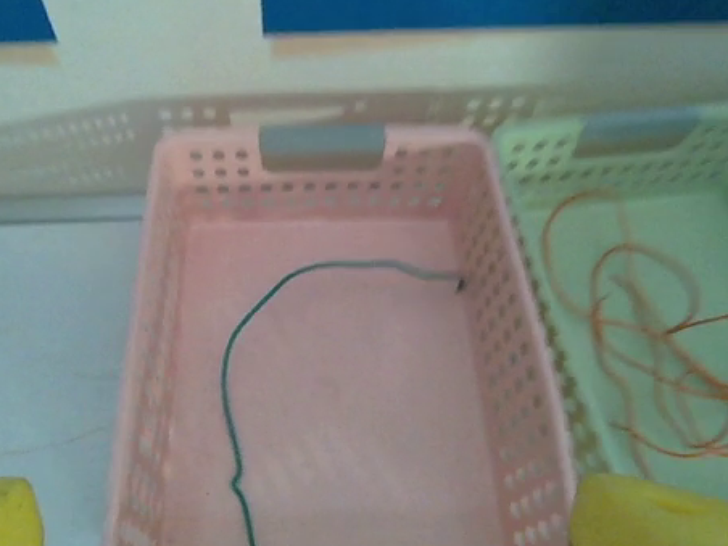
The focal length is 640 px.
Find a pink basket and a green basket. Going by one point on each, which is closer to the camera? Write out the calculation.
Pink basket: pixel (409, 487), depth ≈ 36.1 cm
Green basket: pixel (709, 177), depth ≈ 45.7 cm
Comparison: 36.1 < 45.7
Closer: pink basket
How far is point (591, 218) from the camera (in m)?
0.460
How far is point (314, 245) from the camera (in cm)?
44.7
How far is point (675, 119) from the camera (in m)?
0.407
